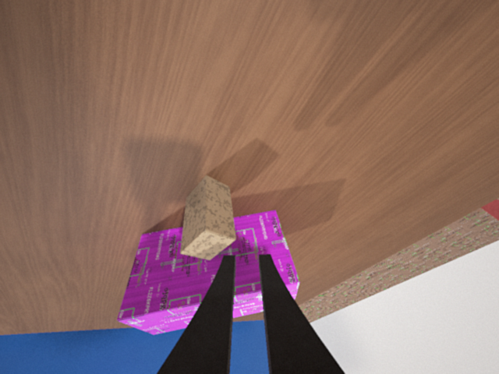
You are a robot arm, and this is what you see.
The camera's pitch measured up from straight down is 44°.
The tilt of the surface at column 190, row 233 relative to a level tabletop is 90°.
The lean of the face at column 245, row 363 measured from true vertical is 0°.
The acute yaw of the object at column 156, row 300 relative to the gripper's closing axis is 5°.
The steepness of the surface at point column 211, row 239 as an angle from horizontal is 0°.
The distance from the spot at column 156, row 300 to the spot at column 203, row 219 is 85 mm.
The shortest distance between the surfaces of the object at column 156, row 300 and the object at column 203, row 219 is 23 mm.
